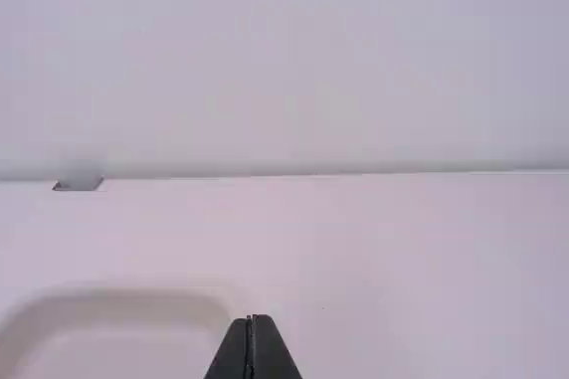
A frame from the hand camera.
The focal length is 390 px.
The straight-line distance between the gripper tips and the white dish at 111,351 is 265 mm.
